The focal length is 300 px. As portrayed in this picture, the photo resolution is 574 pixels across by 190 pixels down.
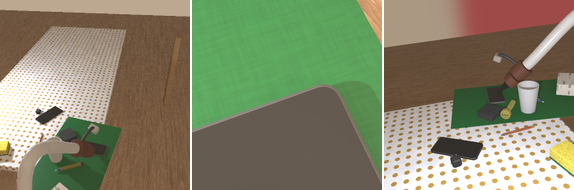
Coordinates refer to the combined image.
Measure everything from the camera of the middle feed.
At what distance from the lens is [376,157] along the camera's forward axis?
14.8 centimetres

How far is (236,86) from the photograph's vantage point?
0.528 feet

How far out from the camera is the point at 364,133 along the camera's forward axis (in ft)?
0.50

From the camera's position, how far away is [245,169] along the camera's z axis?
0.448 feet

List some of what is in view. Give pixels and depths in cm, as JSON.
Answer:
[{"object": "phone", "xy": [238, 172], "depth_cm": 13.6}]

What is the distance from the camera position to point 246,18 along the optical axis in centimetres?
17.8

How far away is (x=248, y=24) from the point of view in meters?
0.18

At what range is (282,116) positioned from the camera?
14.6 cm
